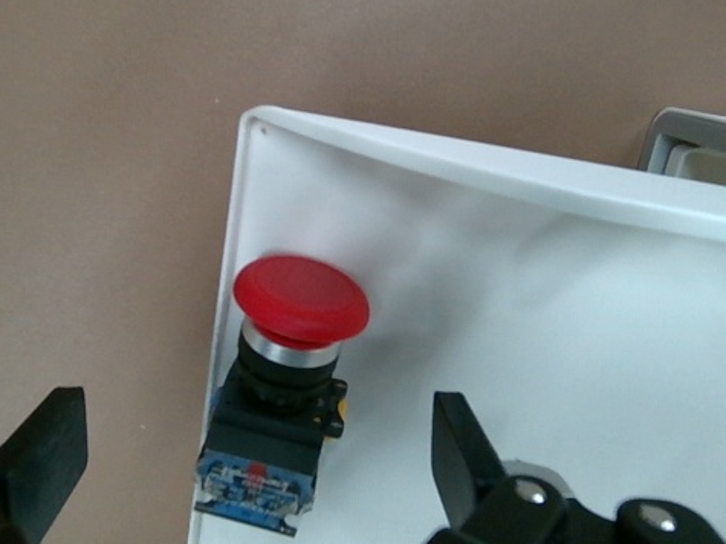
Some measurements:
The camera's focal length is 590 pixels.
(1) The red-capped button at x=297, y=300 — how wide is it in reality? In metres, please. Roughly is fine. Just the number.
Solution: 0.04
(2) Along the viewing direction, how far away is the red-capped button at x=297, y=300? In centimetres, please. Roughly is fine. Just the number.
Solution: 16
